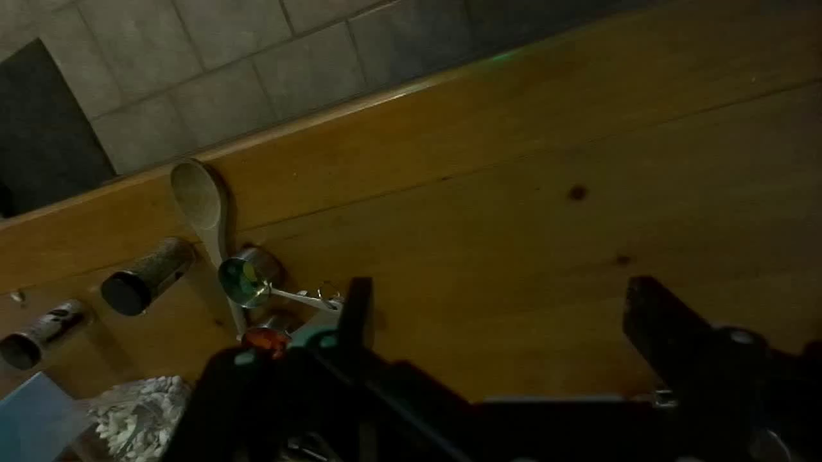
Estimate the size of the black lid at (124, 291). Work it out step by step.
Physical size ≈ 4.7 cm
Edges: (110, 277), (143, 310)
Apparent size = sqrt((143 - 110)^2 + (310 - 277)^2) = 47 px
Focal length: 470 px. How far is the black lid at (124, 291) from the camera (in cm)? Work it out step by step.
Depth = focal length * physical size / apparent size = 470 * 4.7 / 47 = 47.0 cm
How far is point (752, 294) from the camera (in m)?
0.402
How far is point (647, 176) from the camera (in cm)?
37.9
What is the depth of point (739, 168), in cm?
36.1
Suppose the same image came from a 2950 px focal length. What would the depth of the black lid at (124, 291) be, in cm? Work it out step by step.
Depth = focal length * physical size / apparent size = 2950 * 4.7 / 47 = 295.0 cm
